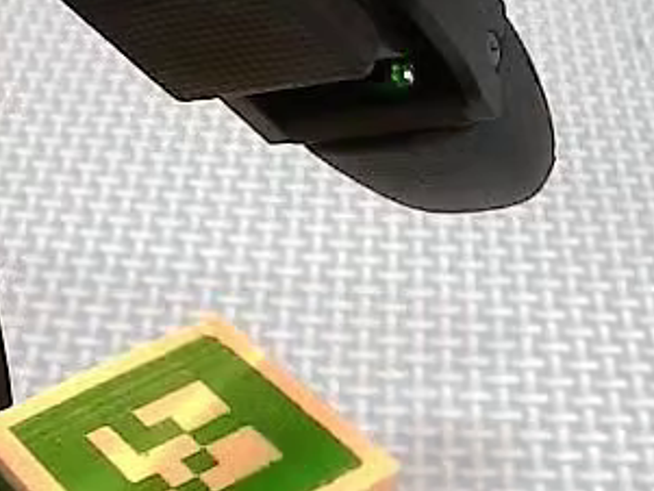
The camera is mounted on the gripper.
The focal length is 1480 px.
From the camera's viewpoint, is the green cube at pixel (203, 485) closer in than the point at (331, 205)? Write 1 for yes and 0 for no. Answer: 1
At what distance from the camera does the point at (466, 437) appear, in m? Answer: about 0.20 metres
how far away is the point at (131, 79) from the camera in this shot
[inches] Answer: about 11 inches
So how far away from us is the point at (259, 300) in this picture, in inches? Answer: about 9 inches
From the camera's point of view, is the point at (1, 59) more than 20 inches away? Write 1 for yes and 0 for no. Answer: 0
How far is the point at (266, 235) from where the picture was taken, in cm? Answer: about 24 centimetres
